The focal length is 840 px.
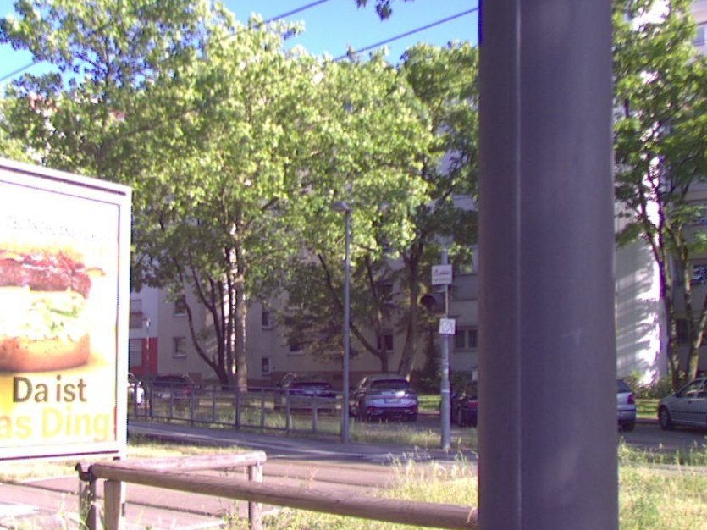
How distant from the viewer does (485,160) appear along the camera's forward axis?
2180 mm

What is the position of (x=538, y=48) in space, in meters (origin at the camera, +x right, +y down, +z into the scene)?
(0.41, -0.47, 2.07)

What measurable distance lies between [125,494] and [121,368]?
3.73m

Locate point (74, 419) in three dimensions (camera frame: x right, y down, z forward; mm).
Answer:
(-1951, 1040, 5634)

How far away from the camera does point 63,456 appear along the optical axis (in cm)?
561

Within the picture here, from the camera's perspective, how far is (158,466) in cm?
497

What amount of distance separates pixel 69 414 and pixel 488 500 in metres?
4.79

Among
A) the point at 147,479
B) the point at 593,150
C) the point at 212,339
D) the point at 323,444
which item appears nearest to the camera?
the point at 593,150

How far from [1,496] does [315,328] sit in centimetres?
3823

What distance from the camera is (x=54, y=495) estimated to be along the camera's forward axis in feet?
29.6

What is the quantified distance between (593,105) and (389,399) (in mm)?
24247

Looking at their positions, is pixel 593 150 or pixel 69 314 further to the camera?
pixel 69 314

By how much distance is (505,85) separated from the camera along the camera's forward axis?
213cm

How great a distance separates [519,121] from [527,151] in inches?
2.9

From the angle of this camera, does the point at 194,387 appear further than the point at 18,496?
Yes

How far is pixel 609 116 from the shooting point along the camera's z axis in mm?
2067

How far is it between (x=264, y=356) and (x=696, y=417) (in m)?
33.9

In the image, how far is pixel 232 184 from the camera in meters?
27.1

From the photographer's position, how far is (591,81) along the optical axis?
2063 millimetres

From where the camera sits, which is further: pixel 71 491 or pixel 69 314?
pixel 71 491

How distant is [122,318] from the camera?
19.9 feet

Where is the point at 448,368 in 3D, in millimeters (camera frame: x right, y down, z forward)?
(5116, 5622, 47514)

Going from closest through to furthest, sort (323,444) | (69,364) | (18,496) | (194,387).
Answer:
(69,364) < (18,496) < (323,444) < (194,387)
